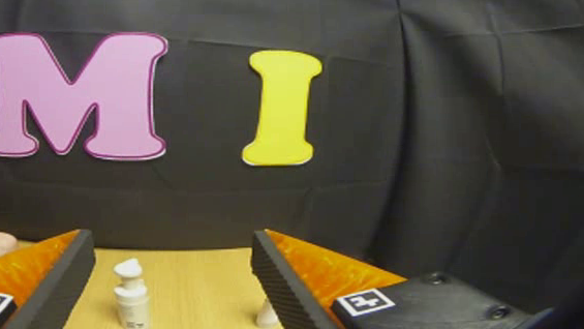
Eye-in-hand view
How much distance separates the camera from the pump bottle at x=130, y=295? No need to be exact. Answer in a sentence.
From where the picture was taken, the pump bottle at x=130, y=295 is about 32 centimetres away.
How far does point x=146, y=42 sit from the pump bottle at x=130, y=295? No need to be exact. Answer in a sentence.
The pump bottle at x=130, y=295 and point x=146, y=42 sit about 45 centimetres from each other.
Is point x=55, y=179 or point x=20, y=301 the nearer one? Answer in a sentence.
Between point x=55, y=179 and point x=20, y=301, the one that comes first in depth is point x=20, y=301.
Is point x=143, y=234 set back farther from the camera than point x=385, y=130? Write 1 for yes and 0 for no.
0
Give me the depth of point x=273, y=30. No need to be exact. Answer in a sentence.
Measured from the camera, point x=273, y=30 is 56 centimetres away.
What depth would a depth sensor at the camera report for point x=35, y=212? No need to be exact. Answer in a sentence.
Seen from the camera, point x=35, y=212 lies at a depth of 46 centimetres.
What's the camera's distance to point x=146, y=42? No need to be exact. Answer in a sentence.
Point x=146, y=42 appears at a camera distance of 45 centimetres.
